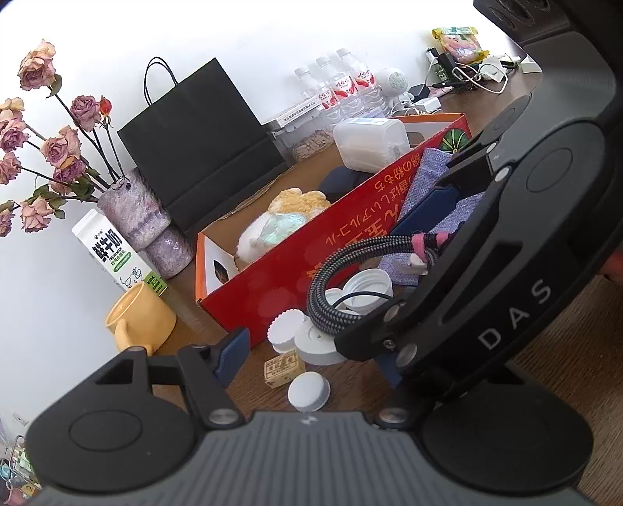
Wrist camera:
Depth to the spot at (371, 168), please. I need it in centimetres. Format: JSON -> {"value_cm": 32.2}
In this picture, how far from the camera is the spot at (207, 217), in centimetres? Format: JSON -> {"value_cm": 56.6}
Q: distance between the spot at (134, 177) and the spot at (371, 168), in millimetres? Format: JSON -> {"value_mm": 467}
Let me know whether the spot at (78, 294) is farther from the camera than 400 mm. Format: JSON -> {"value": true}
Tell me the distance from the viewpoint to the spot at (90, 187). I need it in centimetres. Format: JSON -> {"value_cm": 45.9}
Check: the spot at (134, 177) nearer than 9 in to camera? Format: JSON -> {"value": false}
